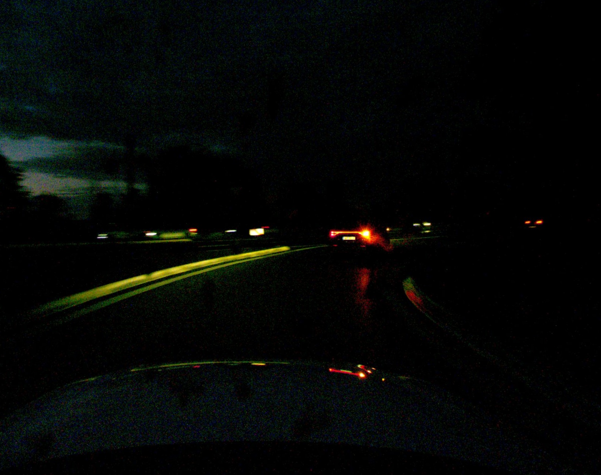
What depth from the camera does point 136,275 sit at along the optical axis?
29.2ft

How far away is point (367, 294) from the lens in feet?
27.3

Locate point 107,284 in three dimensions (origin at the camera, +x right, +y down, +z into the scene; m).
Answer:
(-4.34, 1.06, 7.57)

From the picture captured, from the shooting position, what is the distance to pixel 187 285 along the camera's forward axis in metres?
8.58

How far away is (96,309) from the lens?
19.3ft

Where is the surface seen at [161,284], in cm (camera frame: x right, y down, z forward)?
(-344, 117, 853)

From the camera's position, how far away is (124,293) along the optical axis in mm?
7285

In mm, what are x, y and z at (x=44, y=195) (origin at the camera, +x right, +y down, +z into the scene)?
(-34393, -5381, 43554)

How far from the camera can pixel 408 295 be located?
8173 mm

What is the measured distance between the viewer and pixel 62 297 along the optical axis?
6041mm

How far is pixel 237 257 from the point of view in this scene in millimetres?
14585

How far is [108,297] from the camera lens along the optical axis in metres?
6.86

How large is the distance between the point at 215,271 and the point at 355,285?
4.31 meters

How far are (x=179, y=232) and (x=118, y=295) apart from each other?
2505 centimetres

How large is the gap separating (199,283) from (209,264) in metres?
3.67
